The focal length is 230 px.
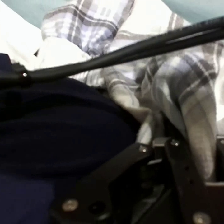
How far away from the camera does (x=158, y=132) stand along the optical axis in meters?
0.150

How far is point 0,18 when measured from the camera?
253mm

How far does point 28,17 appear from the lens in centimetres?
29.2

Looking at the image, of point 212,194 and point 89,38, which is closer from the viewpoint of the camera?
point 212,194

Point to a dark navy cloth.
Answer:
(40,140)

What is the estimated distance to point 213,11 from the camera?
0.928ft

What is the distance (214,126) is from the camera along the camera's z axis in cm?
12.1

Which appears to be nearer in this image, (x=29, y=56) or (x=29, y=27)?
(x=29, y=56)

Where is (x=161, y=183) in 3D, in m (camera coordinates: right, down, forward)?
(0.027, 0.039, 0.121)

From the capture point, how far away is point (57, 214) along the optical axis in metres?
0.082

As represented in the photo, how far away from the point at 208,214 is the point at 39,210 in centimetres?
9.4

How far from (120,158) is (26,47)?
175 mm

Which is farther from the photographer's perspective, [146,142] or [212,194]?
[146,142]

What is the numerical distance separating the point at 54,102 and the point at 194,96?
0.091 metres

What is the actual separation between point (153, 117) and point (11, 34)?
0.566 ft

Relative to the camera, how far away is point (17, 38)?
0.242 metres

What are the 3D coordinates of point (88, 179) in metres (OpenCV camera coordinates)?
(-0.010, 0.029, 0.100)

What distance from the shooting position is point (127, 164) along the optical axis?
10.8 cm
